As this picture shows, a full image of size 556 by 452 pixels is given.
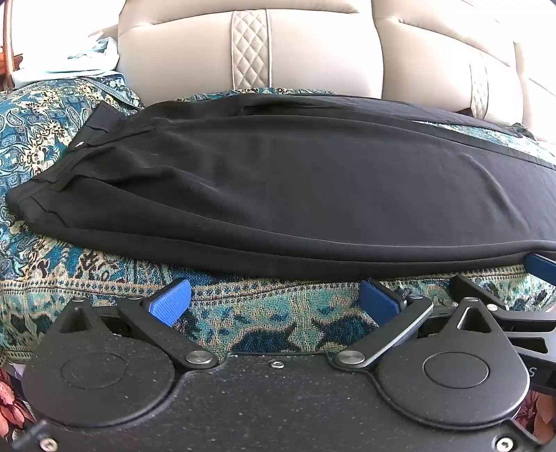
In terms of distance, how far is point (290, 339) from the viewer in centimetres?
12.8

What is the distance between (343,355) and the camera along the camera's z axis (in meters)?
0.06

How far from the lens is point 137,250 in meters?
0.16

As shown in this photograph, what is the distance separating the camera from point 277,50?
50.2 centimetres

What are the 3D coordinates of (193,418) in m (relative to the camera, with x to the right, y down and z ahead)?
(-0.017, 0.040, 0.038)

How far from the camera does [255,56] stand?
0.50 m

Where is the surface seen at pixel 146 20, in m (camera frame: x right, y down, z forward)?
(-0.348, -0.526, 0.471)

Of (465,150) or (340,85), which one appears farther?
(340,85)

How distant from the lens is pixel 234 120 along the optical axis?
0.930 ft

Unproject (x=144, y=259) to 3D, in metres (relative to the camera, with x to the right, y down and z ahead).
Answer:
(-0.092, 0.029, 0.161)

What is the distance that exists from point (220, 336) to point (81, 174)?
0.752 ft

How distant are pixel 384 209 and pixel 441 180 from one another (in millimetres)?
91

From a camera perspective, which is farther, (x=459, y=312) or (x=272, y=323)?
(x=272, y=323)

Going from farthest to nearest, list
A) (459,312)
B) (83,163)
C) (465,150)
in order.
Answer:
(465,150), (83,163), (459,312)

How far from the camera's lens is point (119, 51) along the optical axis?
494mm

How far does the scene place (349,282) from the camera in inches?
5.97

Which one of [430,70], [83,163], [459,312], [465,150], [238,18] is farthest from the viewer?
[430,70]

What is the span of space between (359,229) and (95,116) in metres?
0.49

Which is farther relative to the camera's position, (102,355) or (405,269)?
(405,269)

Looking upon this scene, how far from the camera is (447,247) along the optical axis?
163 mm

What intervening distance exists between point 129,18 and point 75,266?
706 millimetres

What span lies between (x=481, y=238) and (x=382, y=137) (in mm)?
155

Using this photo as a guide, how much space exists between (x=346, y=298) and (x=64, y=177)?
310 millimetres
